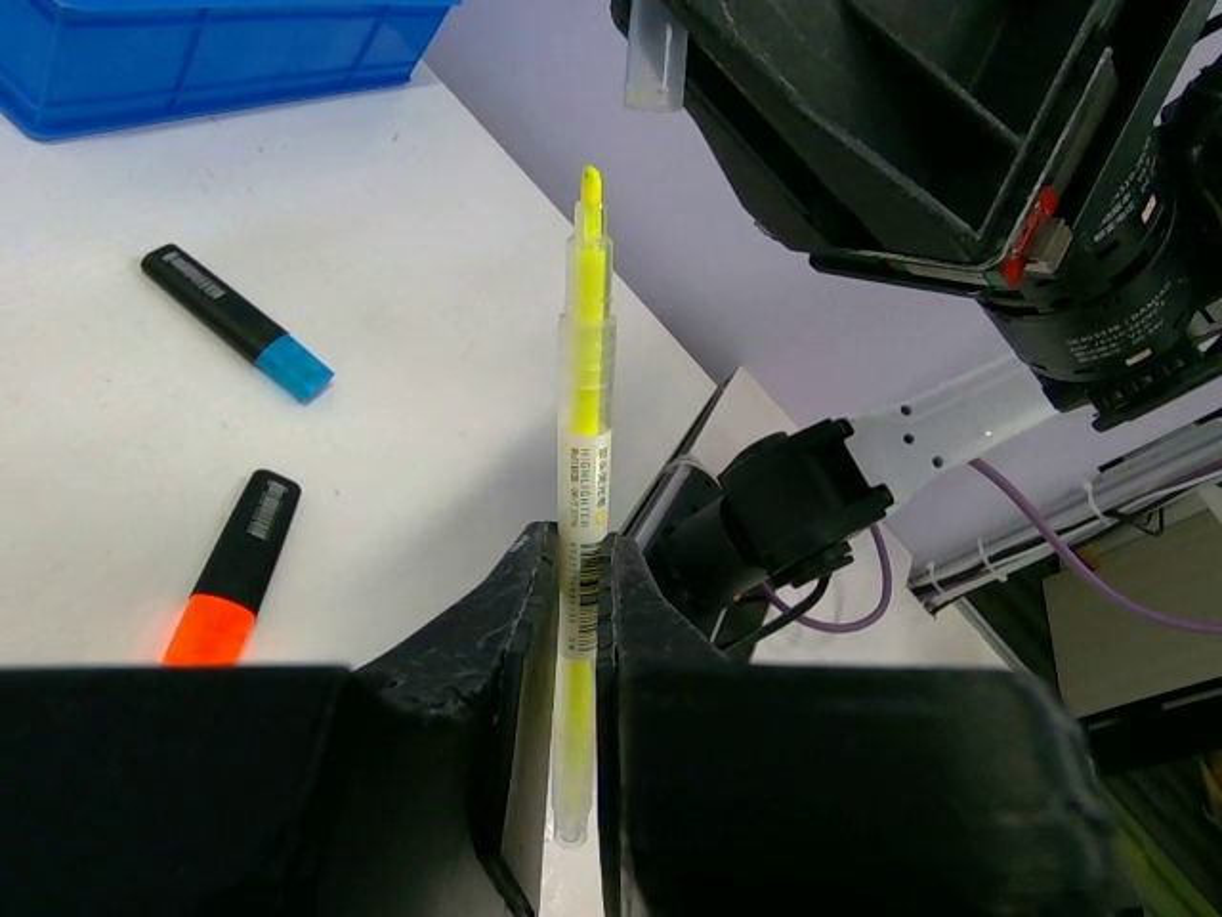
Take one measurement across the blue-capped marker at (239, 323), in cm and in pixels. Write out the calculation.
Actual size ≈ 10.8 cm
Endpoints: (151, 251), (323, 392)
Size in pixels = √((323 - 151)² + (392 - 251)²) = 222 px
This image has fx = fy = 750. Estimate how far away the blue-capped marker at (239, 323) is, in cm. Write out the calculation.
Distance = focal length × actual size / size in pixels = 750 × 10.8 / 222 = 36.5 cm
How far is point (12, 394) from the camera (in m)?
0.309
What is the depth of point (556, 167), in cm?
72.1
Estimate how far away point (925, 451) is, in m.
0.437
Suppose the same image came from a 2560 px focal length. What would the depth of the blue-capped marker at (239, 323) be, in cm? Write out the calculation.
Distance = focal length × actual size / size in pixels = 2560 × 10.8 / 222 = 124.5 cm
